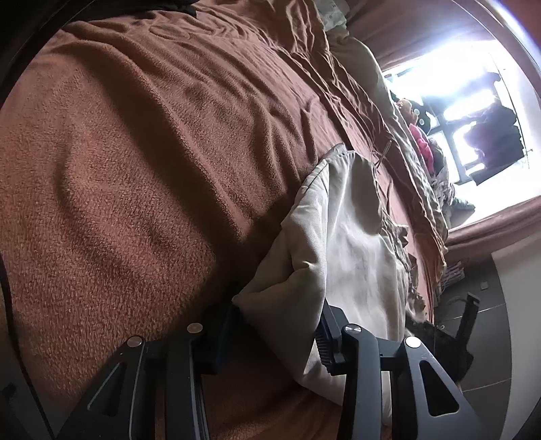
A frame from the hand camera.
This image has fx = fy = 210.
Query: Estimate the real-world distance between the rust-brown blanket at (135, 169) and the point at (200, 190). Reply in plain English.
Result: The segment joining the rust-brown blanket at (135, 169) and the point at (200, 190) has a length of 41 mm.
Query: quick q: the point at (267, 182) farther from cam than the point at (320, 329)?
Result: Yes
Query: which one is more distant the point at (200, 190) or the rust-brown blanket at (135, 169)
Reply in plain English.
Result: Measured from the camera, the farther of the point at (200, 190) and the rust-brown blanket at (135, 169) is the point at (200, 190).
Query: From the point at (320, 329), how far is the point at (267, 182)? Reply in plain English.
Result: As the crow flies, the point at (320, 329) to the point at (267, 182) is 116 mm.
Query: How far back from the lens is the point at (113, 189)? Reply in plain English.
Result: The range from the camera to the point at (113, 189) is 77 mm.
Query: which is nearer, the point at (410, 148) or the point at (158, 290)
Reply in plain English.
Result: Measured from the camera, the closer of the point at (410, 148) and the point at (158, 290) is the point at (158, 290).
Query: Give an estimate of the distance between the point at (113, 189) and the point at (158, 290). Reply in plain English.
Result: As the crow flies, the point at (113, 189) to the point at (158, 290) is 53 mm.
